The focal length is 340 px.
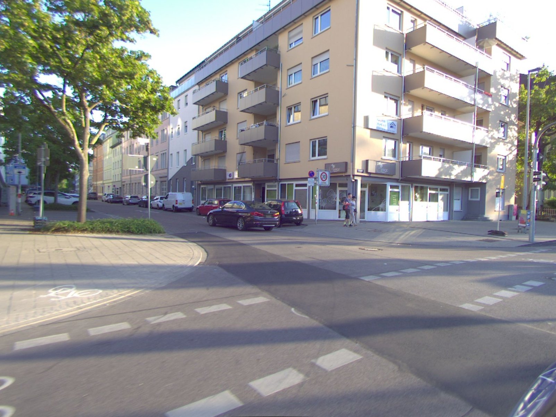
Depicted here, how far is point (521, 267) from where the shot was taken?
8215 millimetres

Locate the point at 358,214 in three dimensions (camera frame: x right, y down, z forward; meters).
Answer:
(4.96, 0.38, 21.33)

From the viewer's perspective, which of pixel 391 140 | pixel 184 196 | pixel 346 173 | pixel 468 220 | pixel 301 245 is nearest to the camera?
pixel 301 245

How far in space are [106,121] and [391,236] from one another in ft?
44.0

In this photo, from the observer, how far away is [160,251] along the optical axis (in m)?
9.81

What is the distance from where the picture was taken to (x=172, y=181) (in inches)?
1853

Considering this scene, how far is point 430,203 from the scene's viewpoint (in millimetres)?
25828

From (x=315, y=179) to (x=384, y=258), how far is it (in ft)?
49.7

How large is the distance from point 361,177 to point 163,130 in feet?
124

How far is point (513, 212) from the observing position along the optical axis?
3027 cm

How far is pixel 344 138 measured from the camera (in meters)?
21.4

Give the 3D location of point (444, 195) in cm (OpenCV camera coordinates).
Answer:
(1296, -96, 2701)

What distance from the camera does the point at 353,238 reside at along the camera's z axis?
48.3 ft

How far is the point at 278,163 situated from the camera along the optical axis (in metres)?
26.9

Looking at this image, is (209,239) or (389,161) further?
(389,161)

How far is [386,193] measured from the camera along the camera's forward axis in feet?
80.9

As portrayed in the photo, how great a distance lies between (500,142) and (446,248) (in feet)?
71.1

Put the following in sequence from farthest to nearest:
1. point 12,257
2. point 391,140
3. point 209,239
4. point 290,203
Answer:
point 391,140, point 290,203, point 209,239, point 12,257

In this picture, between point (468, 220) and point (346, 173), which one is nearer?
point (346, 173)

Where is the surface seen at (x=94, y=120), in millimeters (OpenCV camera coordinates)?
(-8389, -3862, 15621)

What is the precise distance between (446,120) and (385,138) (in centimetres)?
472

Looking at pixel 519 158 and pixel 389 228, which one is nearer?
pixel 389 228

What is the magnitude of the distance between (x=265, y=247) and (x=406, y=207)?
16242 millimetres
